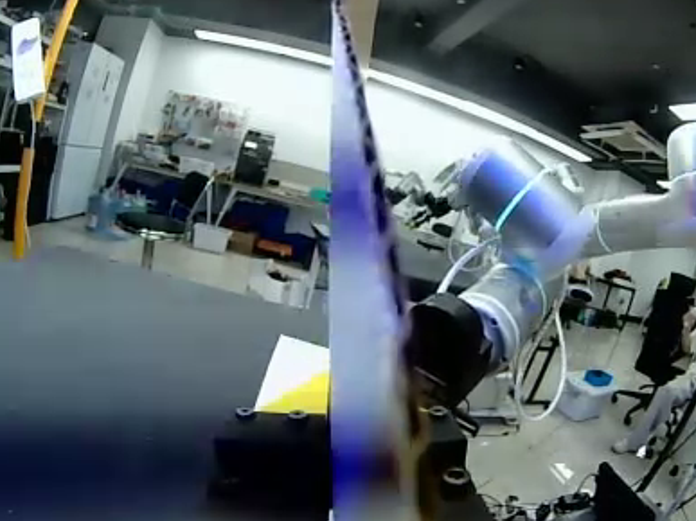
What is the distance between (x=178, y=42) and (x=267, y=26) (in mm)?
1362

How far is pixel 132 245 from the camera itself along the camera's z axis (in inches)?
130.25

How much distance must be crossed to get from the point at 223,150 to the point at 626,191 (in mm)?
6419

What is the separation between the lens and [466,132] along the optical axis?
505.0 centimetres

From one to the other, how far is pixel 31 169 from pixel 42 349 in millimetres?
789

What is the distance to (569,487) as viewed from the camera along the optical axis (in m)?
1.323

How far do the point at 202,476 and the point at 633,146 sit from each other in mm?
5373

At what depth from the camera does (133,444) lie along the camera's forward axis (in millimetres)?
252

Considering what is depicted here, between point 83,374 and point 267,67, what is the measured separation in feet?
16.627

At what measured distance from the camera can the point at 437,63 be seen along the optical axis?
14.513 ft

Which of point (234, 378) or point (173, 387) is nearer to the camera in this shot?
point (173, 387)

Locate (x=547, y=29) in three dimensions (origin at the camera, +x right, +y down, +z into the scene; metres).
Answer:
(2.178, -2.455, 3.129)

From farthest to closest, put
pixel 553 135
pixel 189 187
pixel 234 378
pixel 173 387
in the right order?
1. pixel 553 135
2. pixel 189 187
3. pixel 234 378
4. pixel 173 387

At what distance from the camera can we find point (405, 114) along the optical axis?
16.037ft

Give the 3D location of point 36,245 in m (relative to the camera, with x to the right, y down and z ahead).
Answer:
(-2.620, -0.083, 2.416)

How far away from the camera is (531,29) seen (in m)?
3.279

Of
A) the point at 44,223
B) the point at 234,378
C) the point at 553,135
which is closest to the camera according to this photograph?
the point at 234,378

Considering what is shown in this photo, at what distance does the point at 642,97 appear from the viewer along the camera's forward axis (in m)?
3.530

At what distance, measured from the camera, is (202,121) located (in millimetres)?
4508

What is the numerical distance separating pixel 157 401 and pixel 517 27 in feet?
15.045

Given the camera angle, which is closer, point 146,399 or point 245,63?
point 146,399

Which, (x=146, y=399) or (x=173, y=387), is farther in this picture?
(x=173, y=387)

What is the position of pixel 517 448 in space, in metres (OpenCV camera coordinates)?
(0.866, 0.978, 1.648)
